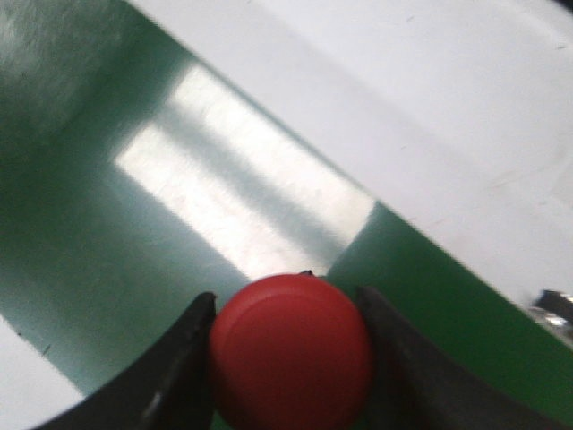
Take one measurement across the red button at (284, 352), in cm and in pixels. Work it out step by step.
Physical size: about 3.4 cm
Endpoints: (209, 352), (371, 352)
Size in pixels = 371 - 209 = 162 px
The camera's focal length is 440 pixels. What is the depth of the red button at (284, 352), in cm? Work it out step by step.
Depth = focal length * physical size / size in pixels = 440 * 3.4 / 162 = 9.2 cm
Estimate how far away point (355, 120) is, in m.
0.29
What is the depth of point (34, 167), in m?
0.21
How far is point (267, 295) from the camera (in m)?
0.09
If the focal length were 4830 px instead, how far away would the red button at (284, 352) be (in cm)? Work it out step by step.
Depth = focal length * physical size / size in pixels = 4830 * 3.4 / 162 = 101.4 cm
